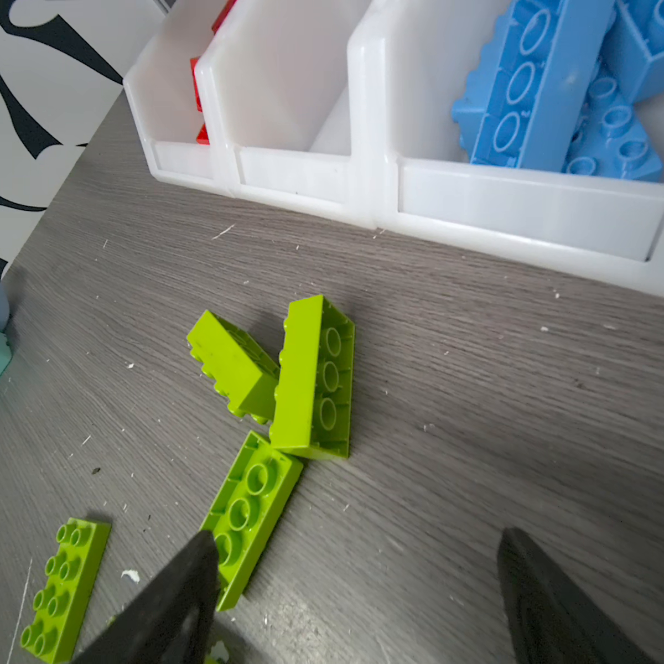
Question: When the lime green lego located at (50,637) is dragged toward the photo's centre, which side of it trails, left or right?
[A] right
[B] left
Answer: [B]

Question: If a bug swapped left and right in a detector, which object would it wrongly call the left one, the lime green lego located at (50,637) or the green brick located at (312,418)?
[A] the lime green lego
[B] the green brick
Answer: [B]

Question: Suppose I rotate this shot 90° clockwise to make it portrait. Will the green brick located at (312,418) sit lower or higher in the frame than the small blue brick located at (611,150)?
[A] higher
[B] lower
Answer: [A]

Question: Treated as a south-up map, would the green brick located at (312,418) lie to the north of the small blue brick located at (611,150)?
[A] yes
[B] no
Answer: [A]

